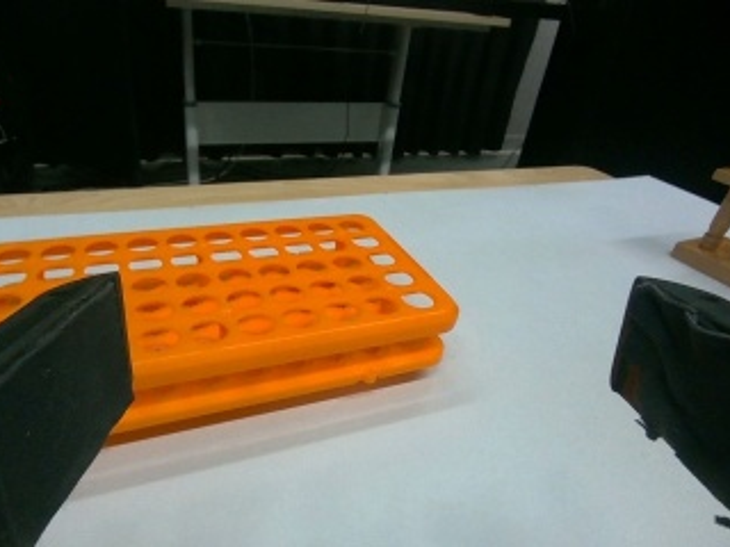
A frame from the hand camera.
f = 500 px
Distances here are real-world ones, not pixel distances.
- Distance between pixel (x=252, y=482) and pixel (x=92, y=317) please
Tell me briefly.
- About 6.6 inches, straight-line.
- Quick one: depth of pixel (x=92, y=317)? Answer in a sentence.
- It's about 2.8 inches away.
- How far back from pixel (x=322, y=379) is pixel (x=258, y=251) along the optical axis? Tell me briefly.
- 2.1 inches.
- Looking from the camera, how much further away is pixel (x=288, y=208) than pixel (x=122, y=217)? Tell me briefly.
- 2.4 inches more distance.
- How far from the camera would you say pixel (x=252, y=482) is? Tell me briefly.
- Close to 8.5 inches.
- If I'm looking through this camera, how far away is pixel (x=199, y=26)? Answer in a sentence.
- It's roughly 66.8 inches from the lens.
